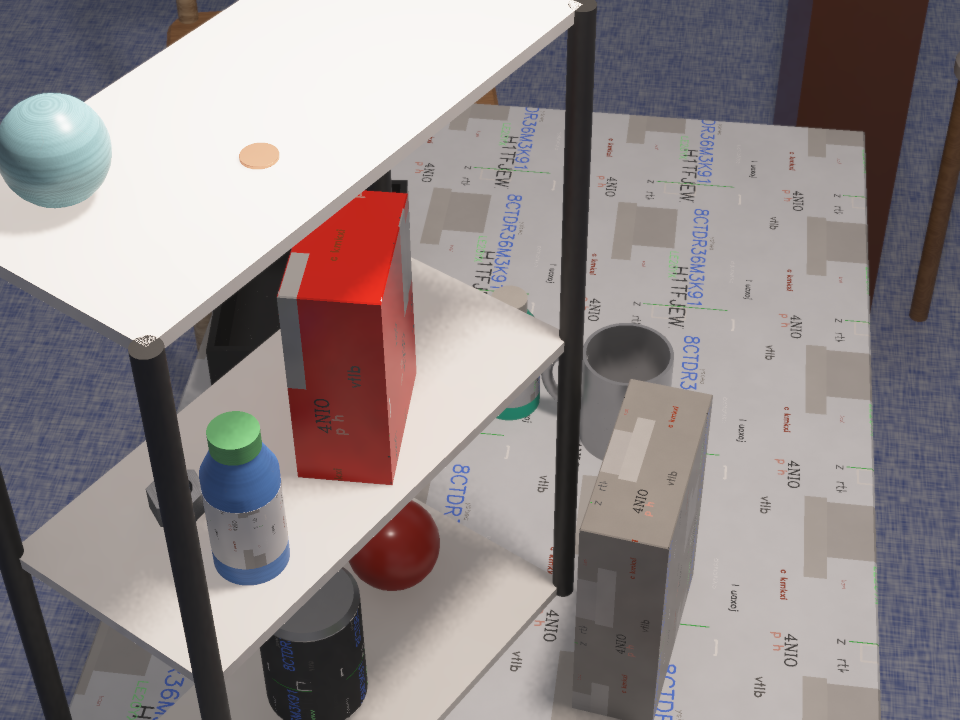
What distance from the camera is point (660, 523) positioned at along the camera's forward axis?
1.19 meters

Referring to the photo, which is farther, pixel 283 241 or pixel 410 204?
pixel 410 204

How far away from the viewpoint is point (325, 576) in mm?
1072

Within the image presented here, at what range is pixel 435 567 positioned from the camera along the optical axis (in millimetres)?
1408

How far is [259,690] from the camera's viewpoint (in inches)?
52.18

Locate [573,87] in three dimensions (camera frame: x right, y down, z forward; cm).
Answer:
(5.5, -16.2, 106.9)

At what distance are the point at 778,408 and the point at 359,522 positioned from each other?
1.826ft

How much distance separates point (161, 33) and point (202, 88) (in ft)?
7.94

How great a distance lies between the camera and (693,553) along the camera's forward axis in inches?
54.09

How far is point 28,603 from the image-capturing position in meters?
1.11

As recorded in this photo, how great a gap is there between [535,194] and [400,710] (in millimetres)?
622

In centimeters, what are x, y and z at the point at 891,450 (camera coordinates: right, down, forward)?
(57.9, 12.7, 253.7)

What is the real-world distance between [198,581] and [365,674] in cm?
38.6

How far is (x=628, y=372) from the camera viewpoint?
59.92 inches

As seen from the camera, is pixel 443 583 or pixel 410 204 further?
pixel 410 204

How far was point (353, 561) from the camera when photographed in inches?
53.67

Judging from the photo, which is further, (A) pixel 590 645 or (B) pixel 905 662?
(B) pixel 905 662
